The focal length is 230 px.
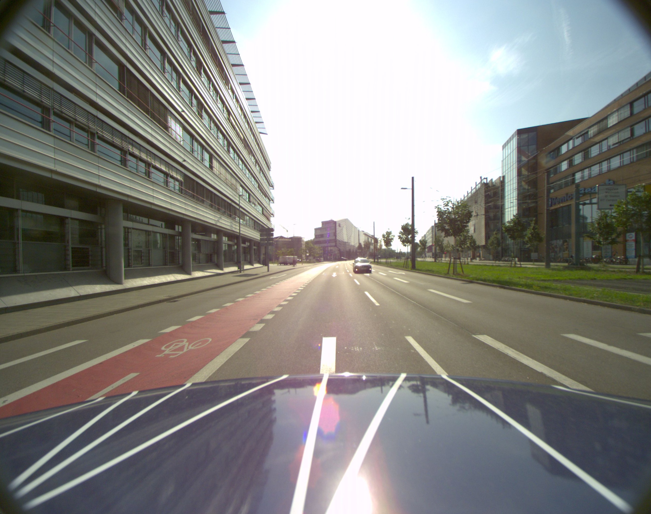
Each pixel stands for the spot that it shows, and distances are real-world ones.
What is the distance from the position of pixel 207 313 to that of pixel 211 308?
0.89 metres

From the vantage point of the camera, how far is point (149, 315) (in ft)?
25.1

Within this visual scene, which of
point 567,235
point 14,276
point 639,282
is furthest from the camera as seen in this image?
point 567,235

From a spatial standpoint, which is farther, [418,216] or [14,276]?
[418,216]

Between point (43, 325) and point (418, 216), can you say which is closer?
point (43, 325)

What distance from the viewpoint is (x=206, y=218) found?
59.7 ft

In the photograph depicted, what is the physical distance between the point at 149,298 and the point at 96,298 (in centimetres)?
179

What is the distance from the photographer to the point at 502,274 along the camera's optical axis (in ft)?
63.2

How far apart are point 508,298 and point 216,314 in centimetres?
1013

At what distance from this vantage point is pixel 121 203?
10.6 metres

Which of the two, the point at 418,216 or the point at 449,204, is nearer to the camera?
the point at 449,204

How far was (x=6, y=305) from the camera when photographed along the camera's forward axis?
6.80m

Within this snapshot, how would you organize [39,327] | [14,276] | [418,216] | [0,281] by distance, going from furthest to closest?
[418,216] > [14,276] > [0,281] > [39,327]

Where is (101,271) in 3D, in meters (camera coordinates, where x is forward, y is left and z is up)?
(10.56, 10.42, -0.56)

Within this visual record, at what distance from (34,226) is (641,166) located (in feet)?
186

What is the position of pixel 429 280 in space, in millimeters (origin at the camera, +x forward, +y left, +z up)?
(14471, -6481, -1334)

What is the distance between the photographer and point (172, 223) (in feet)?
52.5

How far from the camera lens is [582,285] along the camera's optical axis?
1209cm

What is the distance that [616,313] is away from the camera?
5.68m

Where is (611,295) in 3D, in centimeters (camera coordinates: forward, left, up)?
(854, -1063, -136)

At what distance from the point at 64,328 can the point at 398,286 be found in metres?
12.4

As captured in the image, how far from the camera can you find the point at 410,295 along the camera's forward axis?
9.58 metres

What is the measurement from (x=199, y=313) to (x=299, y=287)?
21.5 feet
